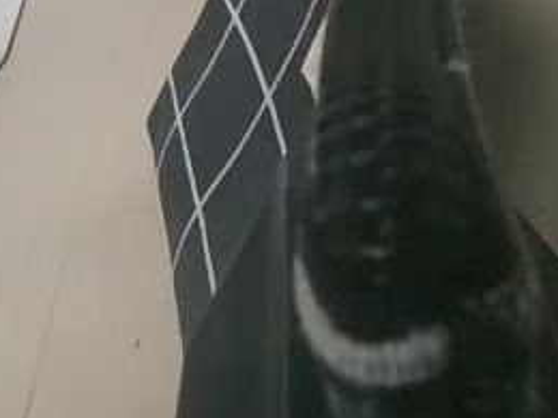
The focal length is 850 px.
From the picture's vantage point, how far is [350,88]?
6.3 cm

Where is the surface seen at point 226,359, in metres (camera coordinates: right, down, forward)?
(-0.004, 0.011, 0.068)

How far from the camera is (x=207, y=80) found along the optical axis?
20.2 centimetres

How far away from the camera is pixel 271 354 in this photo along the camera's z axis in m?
0.07

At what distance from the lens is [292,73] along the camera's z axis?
162 millimetres

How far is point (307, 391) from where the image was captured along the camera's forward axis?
0.06m

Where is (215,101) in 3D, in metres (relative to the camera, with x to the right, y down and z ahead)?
(-0.015, -0.025, 0.194)

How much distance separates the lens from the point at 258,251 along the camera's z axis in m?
0.07

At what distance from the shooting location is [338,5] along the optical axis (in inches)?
2.83

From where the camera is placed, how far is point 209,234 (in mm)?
183

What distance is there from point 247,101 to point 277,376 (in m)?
0.12

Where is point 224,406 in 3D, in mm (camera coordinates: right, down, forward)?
(-4, 14, 65)

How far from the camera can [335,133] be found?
6.2cm
